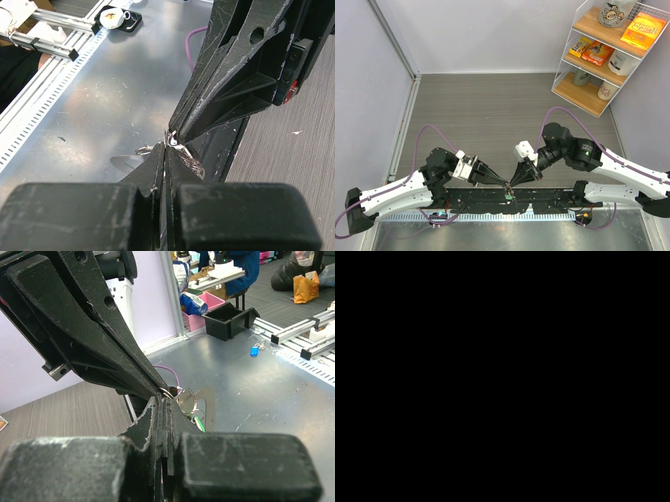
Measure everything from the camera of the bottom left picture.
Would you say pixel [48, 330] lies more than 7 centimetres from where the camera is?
yes
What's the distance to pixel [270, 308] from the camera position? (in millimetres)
I'd say 2621 millimetres.
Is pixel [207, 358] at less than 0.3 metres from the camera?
no
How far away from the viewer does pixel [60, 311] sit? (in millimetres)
Somewhere near 124 millimetres.
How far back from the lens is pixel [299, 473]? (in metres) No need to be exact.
That's 0.03 metres.
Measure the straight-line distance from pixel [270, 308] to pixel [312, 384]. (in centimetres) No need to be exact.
Best guess: 250 centimetres.
